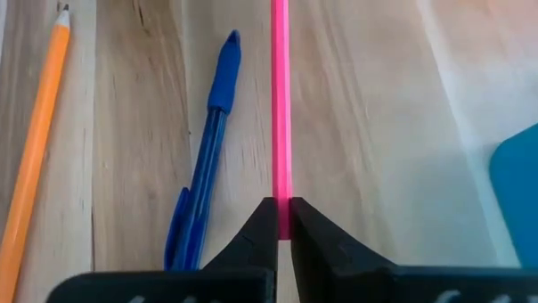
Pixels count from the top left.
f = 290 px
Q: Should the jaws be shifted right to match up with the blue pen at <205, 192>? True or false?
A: false
